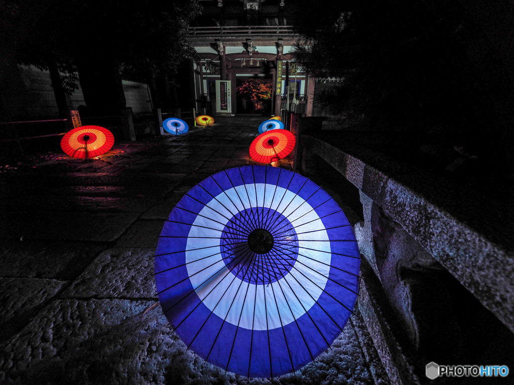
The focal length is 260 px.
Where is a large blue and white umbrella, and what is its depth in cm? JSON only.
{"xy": [258, 270], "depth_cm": 136.5}
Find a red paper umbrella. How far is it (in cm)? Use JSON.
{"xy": [87, 142], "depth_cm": 491.7}
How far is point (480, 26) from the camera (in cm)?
180.7
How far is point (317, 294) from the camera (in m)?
1.372
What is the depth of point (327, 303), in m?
1.365
